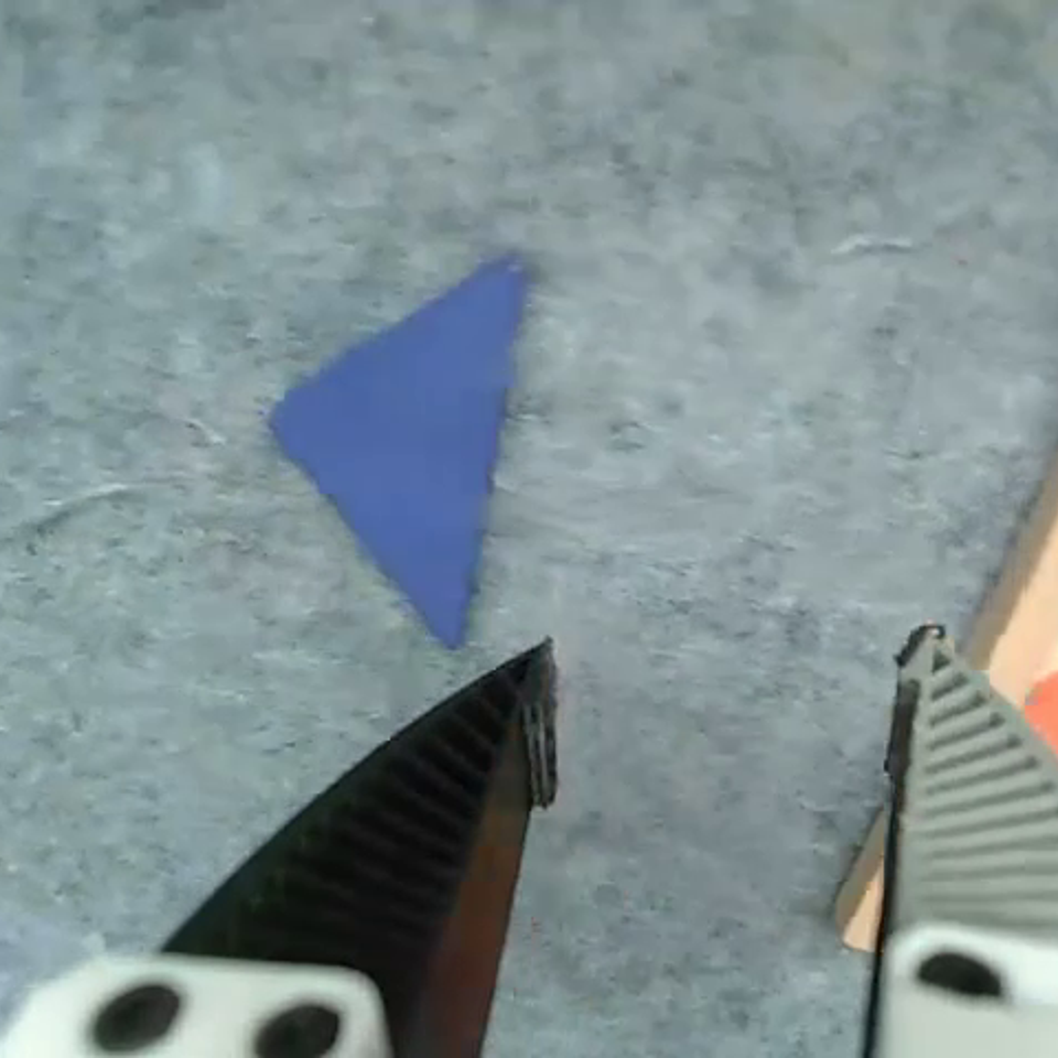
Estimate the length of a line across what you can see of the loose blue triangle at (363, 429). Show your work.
Actual span ≈ 3.3 cm
Edge pixels: (274, 413), (497, 453)
Span in pixels = √((497 − 274)² + (453 − 413)²) = 227 px
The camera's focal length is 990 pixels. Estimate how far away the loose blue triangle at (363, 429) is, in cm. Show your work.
Distance from the camera = focal length × actual span ÷ span in pixels = 990 × 3.3 ÷ 227 = 14.4 cm
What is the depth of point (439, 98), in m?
0.14
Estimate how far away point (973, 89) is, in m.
0.13
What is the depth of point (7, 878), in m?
0.20
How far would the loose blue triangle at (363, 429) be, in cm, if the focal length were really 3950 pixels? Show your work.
Distance from the camera = focal length × actual span ÷ span in pixels = 3950 × 3.3 ÷ 227 = 57.4 cm
